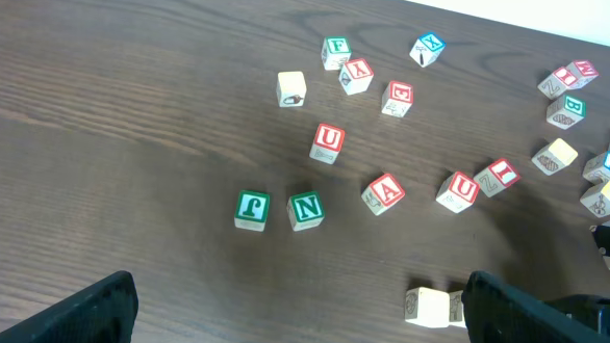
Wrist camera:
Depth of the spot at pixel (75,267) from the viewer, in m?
0.307 m.
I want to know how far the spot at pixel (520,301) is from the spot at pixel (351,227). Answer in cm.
29.5 cm.
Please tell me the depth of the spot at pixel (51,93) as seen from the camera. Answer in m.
0.383 m.
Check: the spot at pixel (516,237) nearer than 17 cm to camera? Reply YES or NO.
NO.
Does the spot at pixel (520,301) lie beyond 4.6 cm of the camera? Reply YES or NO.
YES.
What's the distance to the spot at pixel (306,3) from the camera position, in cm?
51.4 cm.
